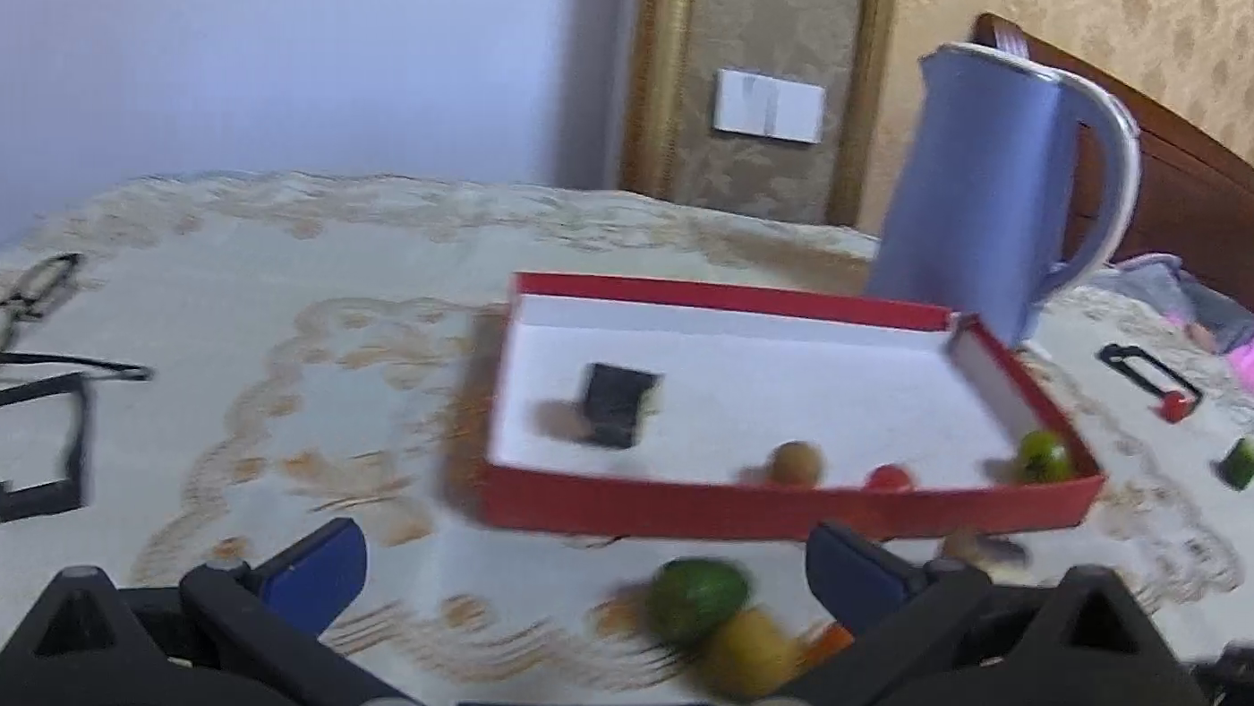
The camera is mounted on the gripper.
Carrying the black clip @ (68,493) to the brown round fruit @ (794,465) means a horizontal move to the right in the frame.
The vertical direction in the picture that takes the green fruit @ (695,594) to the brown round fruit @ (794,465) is up.
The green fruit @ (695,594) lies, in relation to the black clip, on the right side of it in the image.
